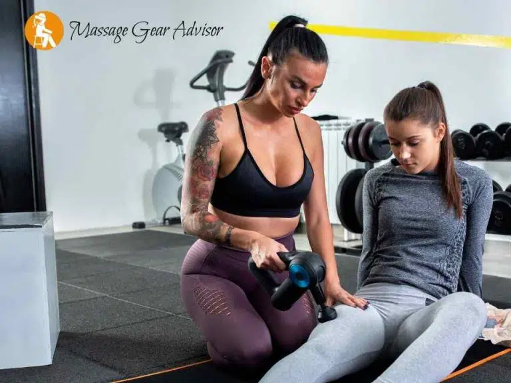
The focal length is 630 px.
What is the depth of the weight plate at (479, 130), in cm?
466.4
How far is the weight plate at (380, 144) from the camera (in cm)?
362.9
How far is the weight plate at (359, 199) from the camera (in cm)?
358.4
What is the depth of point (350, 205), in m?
3.678
